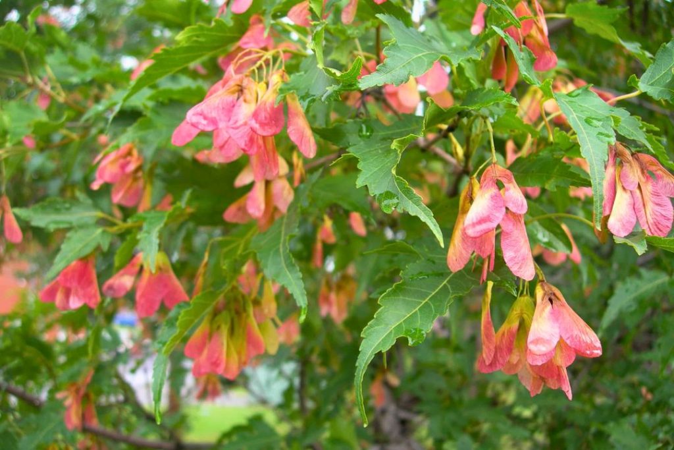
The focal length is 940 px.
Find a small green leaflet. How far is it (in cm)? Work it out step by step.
Pixel: (408, 315)
Edge pixels: (354, 382), (461, 271)
Span in the image = sqrt((461 - 354)^2 + (382 - 271)^2) = 154 px
Actual span: about 4.7 cm
Distance from the camera = focal length * actual span / span in the image = 940 * 4.7 / 154 = 28.7 cm
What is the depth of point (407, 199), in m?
0.271
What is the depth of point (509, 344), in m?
0.292
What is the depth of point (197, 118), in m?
0.302
